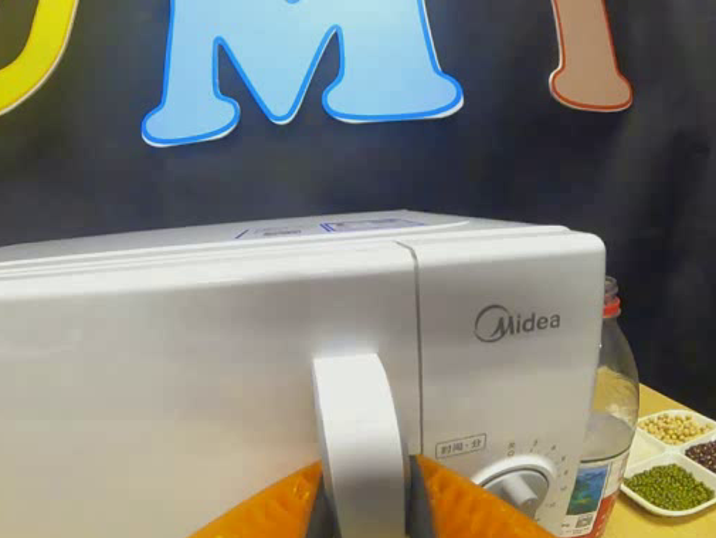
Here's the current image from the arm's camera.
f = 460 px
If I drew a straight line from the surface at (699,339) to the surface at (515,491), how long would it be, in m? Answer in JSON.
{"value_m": 0.610}
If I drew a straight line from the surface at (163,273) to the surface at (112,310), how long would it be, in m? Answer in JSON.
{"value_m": 0.020}
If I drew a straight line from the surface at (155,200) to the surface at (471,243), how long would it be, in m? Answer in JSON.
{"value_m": 0.425}
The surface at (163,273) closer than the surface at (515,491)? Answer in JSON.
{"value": true}
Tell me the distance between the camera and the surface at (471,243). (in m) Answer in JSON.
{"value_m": 0.143}
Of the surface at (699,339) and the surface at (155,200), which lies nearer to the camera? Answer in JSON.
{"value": "surface at (155,200)"}
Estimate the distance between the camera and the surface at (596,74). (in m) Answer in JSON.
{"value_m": 0.500}
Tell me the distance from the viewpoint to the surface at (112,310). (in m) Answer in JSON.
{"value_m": 0.123}
